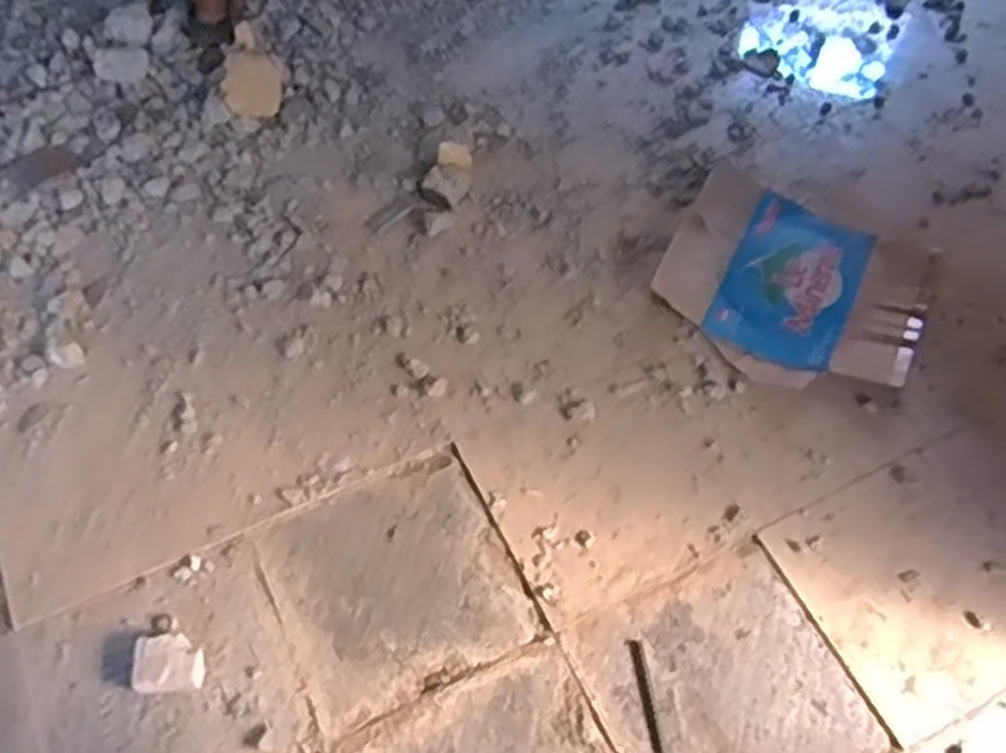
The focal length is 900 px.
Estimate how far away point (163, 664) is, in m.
1.40
